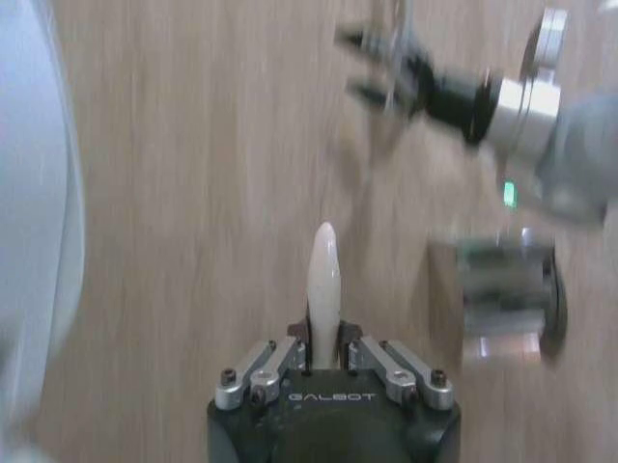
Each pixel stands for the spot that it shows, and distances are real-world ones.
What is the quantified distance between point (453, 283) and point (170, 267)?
0.411m

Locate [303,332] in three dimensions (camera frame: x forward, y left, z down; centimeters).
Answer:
(17.4, 0.4, 4.0)

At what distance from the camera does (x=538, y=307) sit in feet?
1.248

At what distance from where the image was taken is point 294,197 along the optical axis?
0.479 metres

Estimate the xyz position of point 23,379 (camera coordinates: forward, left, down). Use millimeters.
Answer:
(187, 172, 65)

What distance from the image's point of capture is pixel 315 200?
47.9 cm

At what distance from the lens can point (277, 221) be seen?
18.89 inches

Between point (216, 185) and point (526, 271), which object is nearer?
point (526, 271)

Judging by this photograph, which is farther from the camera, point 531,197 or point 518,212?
point 518,212

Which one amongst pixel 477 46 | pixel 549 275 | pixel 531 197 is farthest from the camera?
pixel 477 46

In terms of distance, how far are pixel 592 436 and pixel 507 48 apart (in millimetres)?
468

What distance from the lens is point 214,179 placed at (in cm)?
47.9

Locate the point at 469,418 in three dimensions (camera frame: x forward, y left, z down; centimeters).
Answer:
(48.5, -24.8, 21.4)

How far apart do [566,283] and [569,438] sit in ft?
0.598

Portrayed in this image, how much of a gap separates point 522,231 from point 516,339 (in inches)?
5.93

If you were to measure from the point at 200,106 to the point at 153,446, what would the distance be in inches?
15.91

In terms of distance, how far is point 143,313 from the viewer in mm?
486

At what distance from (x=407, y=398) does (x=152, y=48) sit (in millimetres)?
527

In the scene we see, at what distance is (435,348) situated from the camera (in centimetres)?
47.9

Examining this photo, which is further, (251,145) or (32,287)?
(251,145)

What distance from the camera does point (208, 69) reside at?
0.477 m

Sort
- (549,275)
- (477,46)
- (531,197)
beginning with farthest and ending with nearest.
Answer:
(477,46) > (549,275) > (531,197)

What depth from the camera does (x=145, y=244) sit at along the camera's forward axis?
48.3cm
